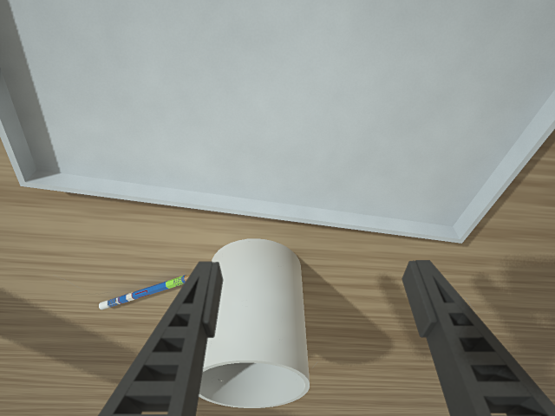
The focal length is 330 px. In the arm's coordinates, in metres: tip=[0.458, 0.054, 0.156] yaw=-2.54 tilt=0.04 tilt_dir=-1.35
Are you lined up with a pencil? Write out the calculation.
Pencil: pixel (143, 292)
Where the gripper would land: (297, 133)
Error right in the picture ≈ -0.139 m
Error up in the picture ≈ -0.155 m
Picture right, in the arm's axes = (cos(yaw), sin(yaw)) = (cos(-2.54), sin(-2.54)) = (-0.824, -0.566)
Picture up, in the arm's axes = (-sin(yaw), cos(yaw)) = (0.566, -0.824)
Move = error right * picture right + error up * picture up = -0.139 * (-0.824, -0.566) + (-0.155) * (0.566, -0.824) = (0.027, 0.206) m
New position = tip + move = (0.458, 0.054) + (0.027, 0.206) = (0.485, 0.260) m
Distance to move = sqrt(0.027^2 + 0.206^2) = 0.208 m
Lined up (within 0.02 m)? 0.208 >= 0.02, so no
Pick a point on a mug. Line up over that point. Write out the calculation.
Mug: pixel (257, 328)
Where the gripper would land: (297, 133)
Error right in the picture ≈ -0.027 m
Error up in the picture ≈ -0.094 m
Picture right, in the arm's axes = (cos(yaw), sin(yaw)) = (cos(-2.54), sin(-2.54)) = (-0.824, -0.566)
Picture up, in the arm's axes = (-sin(yaw), cos(yaw)) = (0.566, -0.824)
Move = error right * picture right + error up * picture up = -0.027 * (-0.824, -0.566) + (-0.094) * (0.566, -0.824) = (-0.031, 0.093) m
New position = tip + move = (0.458, 0.054) + (-0.031, 0.093) = (0.427, 0.147) m
Distance to move = sqrt((-0.031)^2 + 0.093^2) = 0.098 m
Lined up before the move (within 0.02 m)? 0.098 >= 0.02, so no
